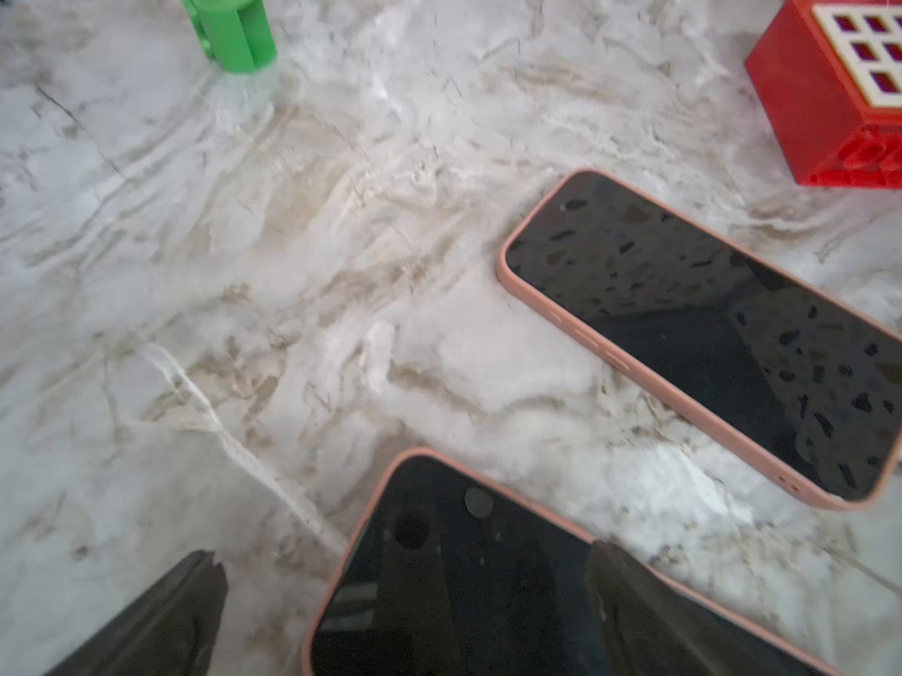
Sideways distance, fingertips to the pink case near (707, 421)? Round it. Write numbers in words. eleven centimetres to the right
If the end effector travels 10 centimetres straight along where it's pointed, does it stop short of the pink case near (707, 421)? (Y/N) N
